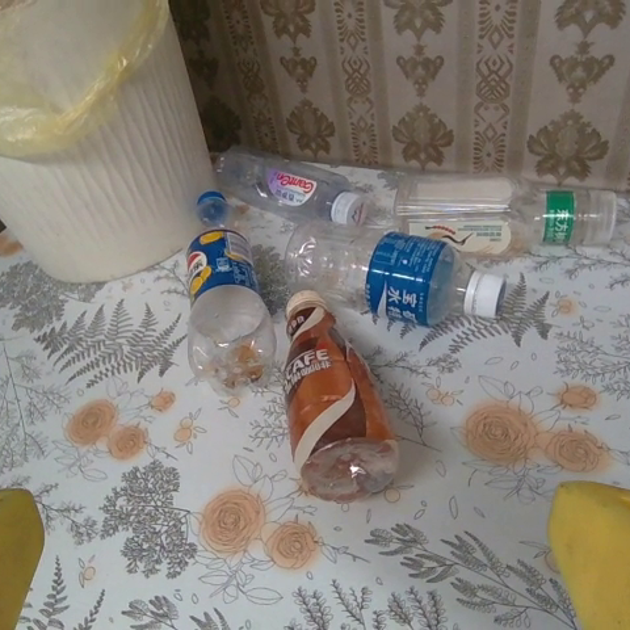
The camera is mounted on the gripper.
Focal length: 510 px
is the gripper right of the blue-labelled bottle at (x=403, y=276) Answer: nope
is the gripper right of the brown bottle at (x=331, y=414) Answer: nope
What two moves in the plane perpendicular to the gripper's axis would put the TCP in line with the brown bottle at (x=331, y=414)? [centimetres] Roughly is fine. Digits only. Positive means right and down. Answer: (2, 9)
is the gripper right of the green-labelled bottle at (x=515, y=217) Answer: nope
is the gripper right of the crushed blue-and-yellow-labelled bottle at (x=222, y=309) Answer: yep
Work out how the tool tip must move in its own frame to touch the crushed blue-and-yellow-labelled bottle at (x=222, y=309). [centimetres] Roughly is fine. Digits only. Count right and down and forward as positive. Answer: (-5, 8, 26)
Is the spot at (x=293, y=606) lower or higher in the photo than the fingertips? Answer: lower
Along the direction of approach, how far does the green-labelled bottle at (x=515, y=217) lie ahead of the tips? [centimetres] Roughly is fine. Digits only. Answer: 31
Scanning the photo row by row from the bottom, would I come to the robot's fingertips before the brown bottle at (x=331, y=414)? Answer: yep
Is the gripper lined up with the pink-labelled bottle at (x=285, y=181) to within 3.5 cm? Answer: yep
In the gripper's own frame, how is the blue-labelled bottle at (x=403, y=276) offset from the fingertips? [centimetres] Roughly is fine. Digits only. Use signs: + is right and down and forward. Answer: (8, 5, 26)
